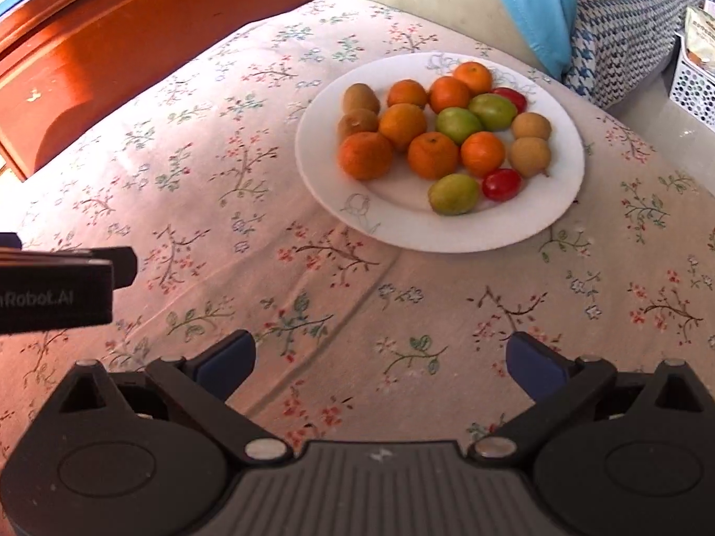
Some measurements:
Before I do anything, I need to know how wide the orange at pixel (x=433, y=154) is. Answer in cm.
3.2 cm.
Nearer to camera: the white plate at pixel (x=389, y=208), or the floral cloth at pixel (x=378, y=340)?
The floral cloth.
